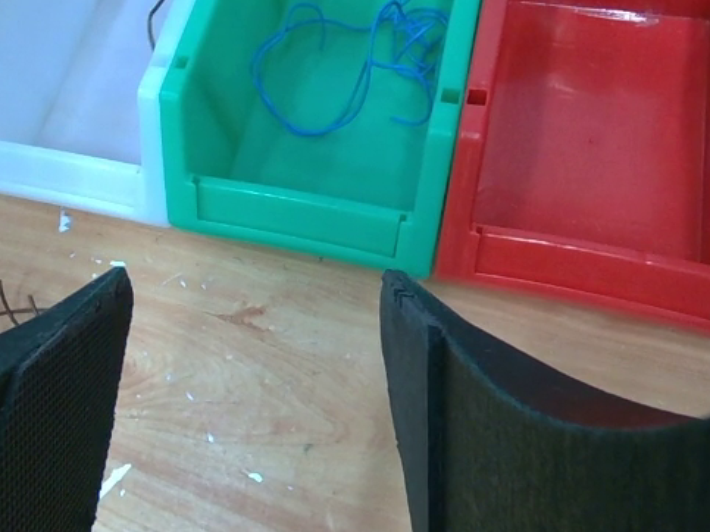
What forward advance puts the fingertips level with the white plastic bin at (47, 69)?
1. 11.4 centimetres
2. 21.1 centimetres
2.
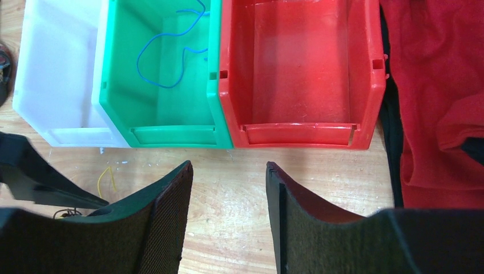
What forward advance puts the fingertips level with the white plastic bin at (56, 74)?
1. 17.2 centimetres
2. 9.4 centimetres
1.
